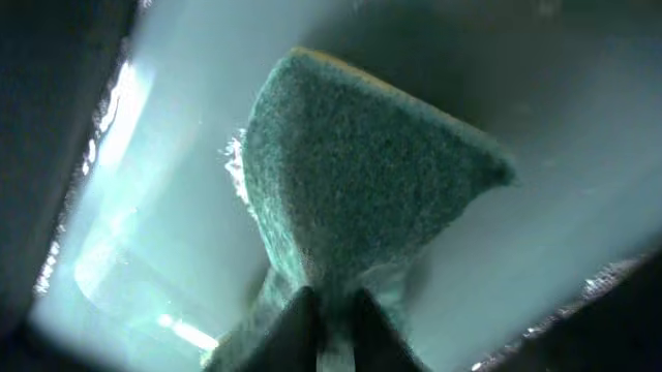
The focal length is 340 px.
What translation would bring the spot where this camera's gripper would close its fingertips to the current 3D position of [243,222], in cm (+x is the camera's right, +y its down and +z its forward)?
(-3.2, -2.0, 2.9)

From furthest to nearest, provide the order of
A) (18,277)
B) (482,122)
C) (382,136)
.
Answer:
(18,277)
(482,122)
(382,136)

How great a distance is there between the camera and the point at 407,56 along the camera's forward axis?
9.5 cm

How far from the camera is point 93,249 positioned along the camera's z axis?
13.8cm

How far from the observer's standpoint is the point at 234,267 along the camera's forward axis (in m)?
0.13

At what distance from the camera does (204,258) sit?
0.13 metres

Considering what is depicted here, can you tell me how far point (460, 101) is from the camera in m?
0.10

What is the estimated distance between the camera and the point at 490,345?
0.14 m

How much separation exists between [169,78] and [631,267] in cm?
16.4

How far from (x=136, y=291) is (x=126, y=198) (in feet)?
0.15

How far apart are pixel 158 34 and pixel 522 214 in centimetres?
12.8

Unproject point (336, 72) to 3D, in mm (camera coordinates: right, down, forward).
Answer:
(1, -26, 77)

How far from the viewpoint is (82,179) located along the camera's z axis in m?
0.12

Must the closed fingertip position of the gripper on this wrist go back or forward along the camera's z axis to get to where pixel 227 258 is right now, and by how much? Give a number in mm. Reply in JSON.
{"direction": "forward", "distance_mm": 38}

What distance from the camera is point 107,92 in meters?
0.11

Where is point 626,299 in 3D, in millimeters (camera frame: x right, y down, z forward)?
(95, 37, 109)

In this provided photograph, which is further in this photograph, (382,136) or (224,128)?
(224,128)

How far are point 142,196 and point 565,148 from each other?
14.4 cm

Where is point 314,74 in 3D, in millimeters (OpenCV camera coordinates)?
(-4, -26, 77)

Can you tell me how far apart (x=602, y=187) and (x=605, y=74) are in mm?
35

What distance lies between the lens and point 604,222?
0.354 feet

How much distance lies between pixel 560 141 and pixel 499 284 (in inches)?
2.17

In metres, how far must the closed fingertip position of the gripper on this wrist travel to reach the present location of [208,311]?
0.08

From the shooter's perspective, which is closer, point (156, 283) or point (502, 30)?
point (502, 30)

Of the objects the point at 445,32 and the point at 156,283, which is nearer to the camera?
the point at 445,32

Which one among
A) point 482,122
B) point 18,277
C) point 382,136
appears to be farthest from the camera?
point 18,277

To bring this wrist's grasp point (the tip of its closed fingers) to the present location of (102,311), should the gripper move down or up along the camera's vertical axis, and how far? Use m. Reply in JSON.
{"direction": "down", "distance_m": 0.024}
